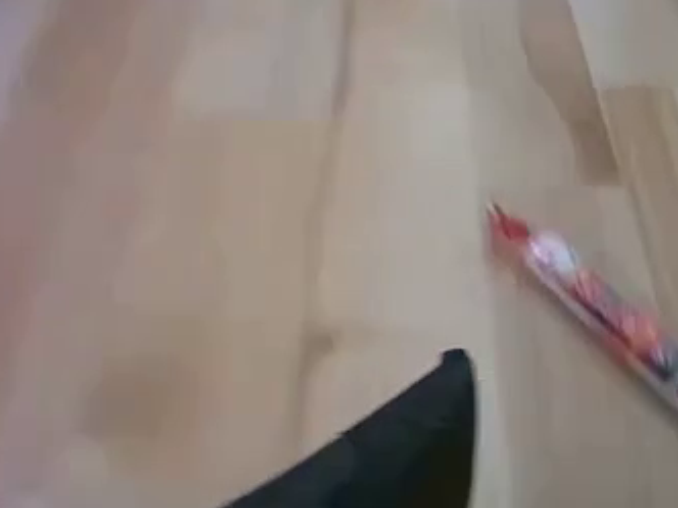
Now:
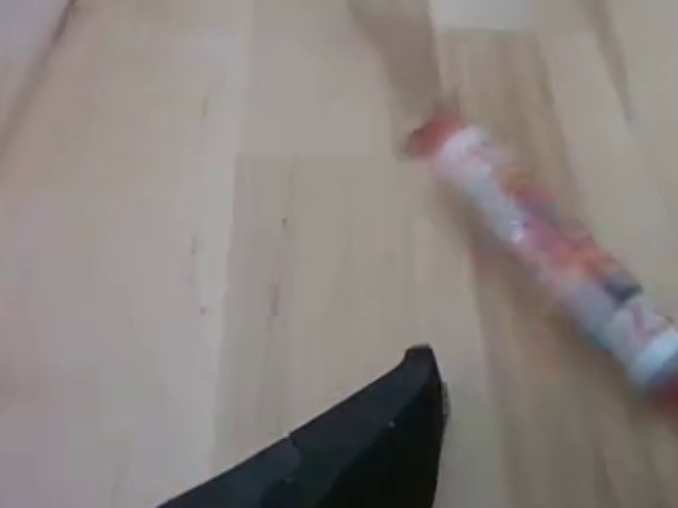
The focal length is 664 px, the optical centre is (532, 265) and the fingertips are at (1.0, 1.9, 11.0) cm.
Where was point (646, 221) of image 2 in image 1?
out of view
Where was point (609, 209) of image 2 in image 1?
out of view
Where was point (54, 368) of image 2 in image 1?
[394, 318]
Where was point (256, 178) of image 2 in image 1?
[490, 200]
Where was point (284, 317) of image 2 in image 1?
[527, 289]
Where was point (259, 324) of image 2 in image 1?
[512, 293]
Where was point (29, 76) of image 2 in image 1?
[329, 128]
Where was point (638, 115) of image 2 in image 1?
out of view
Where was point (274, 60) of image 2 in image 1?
[485, 112]
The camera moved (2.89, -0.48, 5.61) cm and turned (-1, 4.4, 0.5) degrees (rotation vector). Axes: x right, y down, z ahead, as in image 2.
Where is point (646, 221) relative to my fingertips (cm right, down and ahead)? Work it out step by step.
Match in image 1: out of view, so can't triangulate
Depth by eye ≈ 14.4 cm
Right of the camera = (x − centre x) × depth / focal length = (646 − 532) × 14.4 / 664 = 2.5 cm
Down from the camera = (y − centre y) × depth / focal length = (221 − 265) × 14.4 / 664 = -1.0 cm
From the fingertips = (right, down, depth) − fingertips = (2.5, -1.0, 14.4) − (1.0, 1.9, 11.0) = (1.5, -2.9, 3.4) cm
Between the fingers? no
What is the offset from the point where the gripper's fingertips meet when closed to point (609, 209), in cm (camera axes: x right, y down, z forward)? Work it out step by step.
Match in image 1: out of view, so can't triangulate
Depth by eye ≈ 14.4 cm
Right of the camera = (x − centre x) × depth / focal length = (609 − 532) × 14.4 / 664 = 1.7 cm
Down from the camera = (y − centre y) × depth / focal length = (209 − 265) × 14.4 / 664 = -1.2 cm
From the fingertips = (right, down, depth) − fingertips = (1.7, -1.2, 14.4) − (1.0, 1.9, 11.0) = (0.7, -3.1, 3.4) cm
Between the fingers? no
